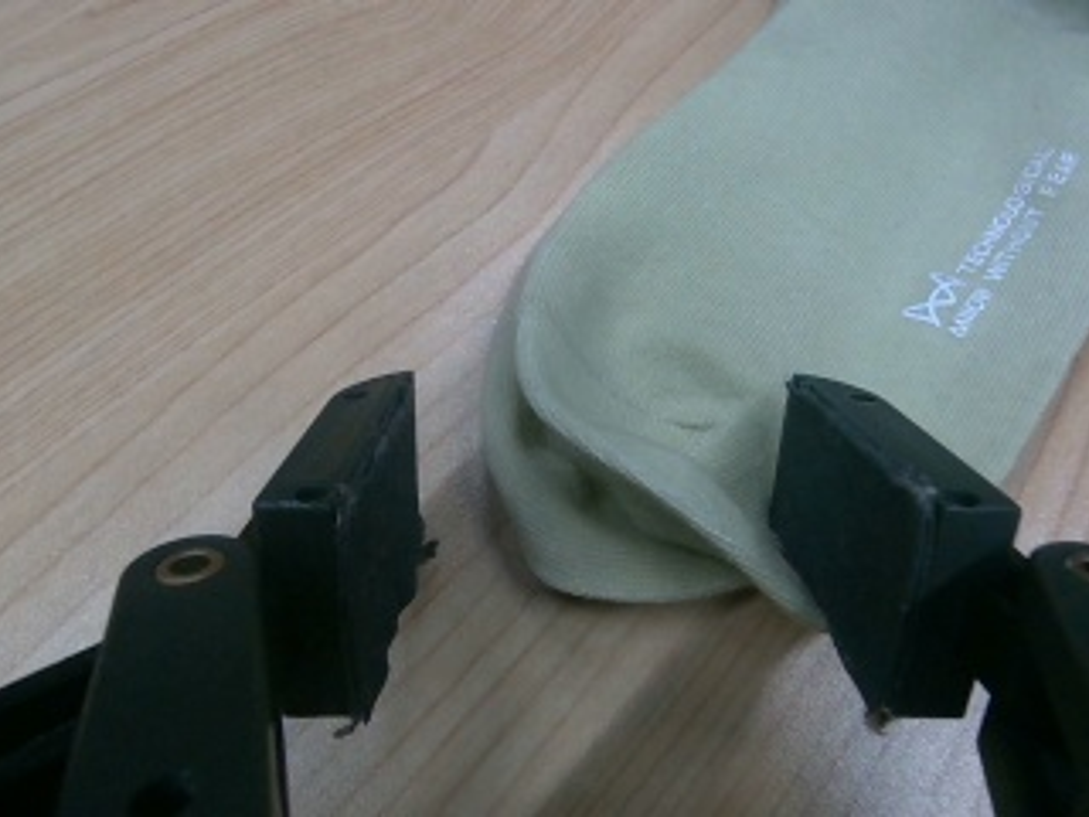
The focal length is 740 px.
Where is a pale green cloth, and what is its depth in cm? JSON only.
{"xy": [859, 226], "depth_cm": 11.4}
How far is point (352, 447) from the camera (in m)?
0.077
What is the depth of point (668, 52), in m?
0.159
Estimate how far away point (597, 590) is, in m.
0.096
